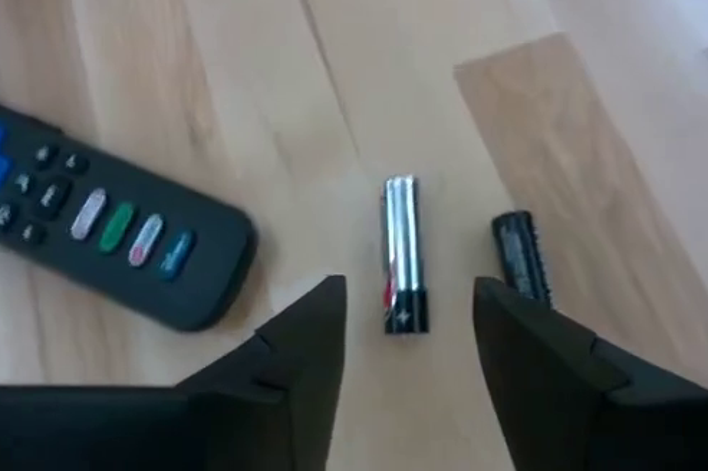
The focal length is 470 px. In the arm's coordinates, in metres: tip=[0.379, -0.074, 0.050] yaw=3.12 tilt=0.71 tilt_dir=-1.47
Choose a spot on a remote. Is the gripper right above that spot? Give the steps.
Remote: pixel (66, 221)
Where the gripper would land: (416, 317)
Offset right in the image ~ -0.105 m
Offset up in the image ~ 0.028 m
Image right, in the arm's axes = (cos(yaw), sin(yaw)) = (cos(3.12), sin(3.12)) = (-1.000, 0.022)
Image up, in the arm's axes = (-sin(yaw), cos(yaw)) = (-0.022, -1.000)
Move = offset right * image right + offset up * image up = -0.105 * (-1.000, 0.022) + 0.028 * (-0.022, -1.000) = (0.104, -0.030) m
New position = tip + move = (0.379, -0.074) + (0.104, -0.030) = (0.483, -0.104) m
Length of the move = sqrt(0.104**2 + (-0.030)**2) = 0.108 m
Lined up (within 0.02 m)? 0.108 >= 0.02, so no
